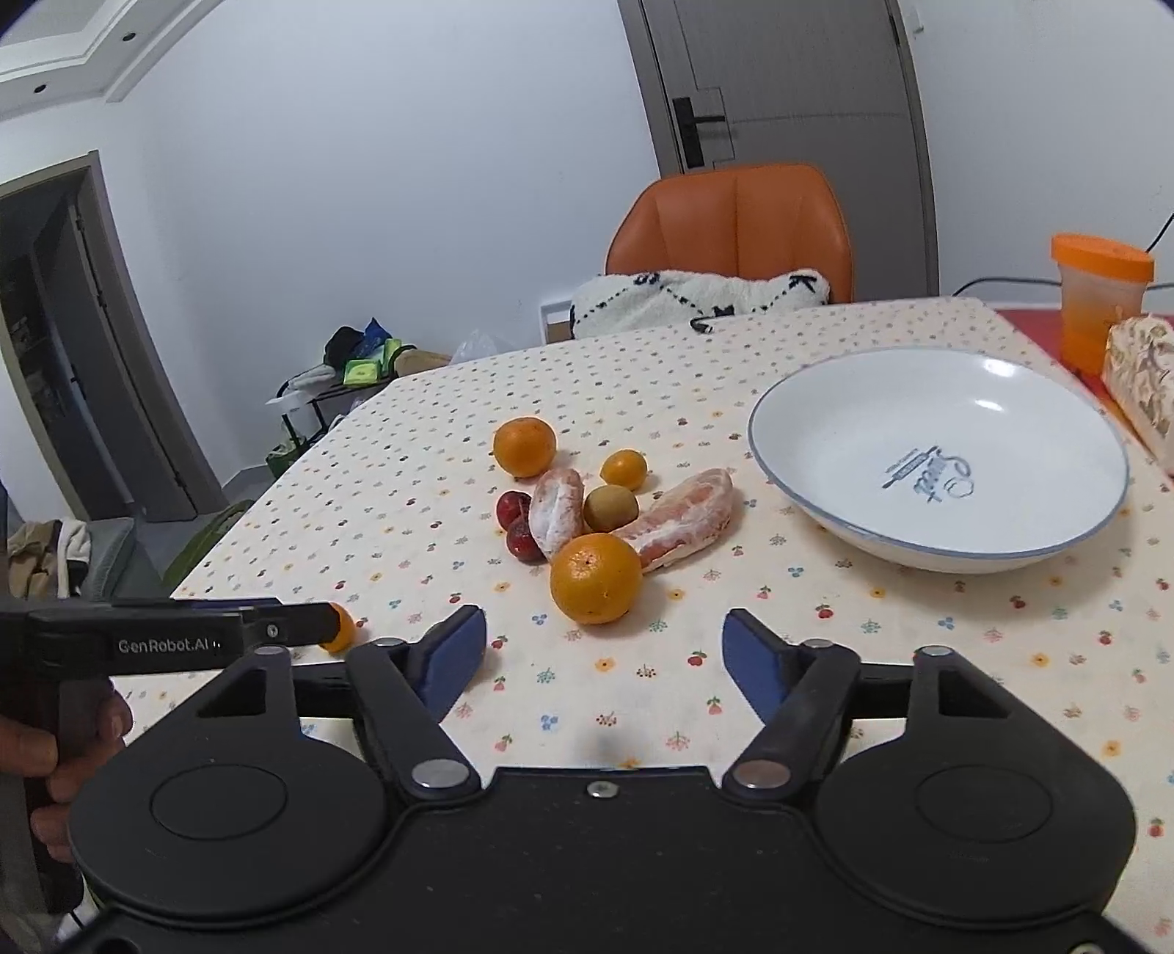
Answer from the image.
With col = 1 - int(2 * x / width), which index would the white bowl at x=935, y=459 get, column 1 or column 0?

Column 0

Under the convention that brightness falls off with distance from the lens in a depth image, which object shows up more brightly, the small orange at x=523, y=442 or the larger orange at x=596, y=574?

The larger orange

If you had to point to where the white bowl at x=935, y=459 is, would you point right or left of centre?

Right

